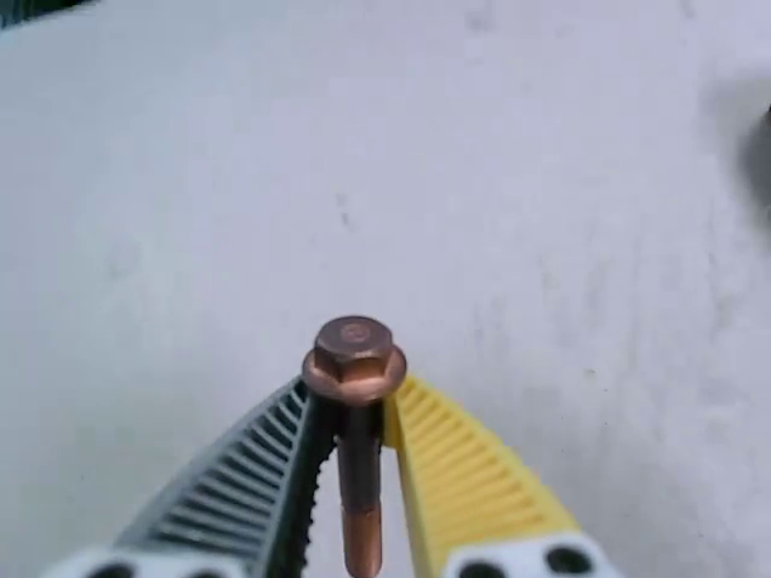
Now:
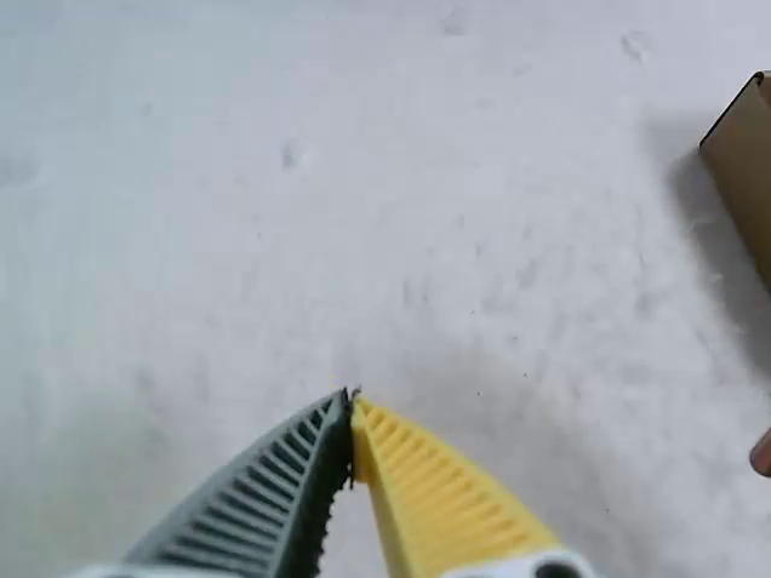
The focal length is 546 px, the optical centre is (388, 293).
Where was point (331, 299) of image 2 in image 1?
hidden
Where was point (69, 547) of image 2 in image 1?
out of view
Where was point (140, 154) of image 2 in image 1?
[224, 273]
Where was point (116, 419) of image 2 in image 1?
hidden
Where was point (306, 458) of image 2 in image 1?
on the gripper
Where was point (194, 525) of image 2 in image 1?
on the gripper
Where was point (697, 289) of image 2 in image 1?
out of view
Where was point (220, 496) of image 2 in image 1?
on the gripper
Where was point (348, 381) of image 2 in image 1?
hidden
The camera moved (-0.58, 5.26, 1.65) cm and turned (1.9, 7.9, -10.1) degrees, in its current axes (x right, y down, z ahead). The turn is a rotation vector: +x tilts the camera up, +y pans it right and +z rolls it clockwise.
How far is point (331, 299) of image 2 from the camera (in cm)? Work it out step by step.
In image 1: hidden, so can't triangulate
Depth by eye ≈ 25.5 cm
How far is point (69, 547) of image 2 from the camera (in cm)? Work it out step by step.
In image 1: out of view, so can't triangulate
Depth by eye ≈ 20.4 cm
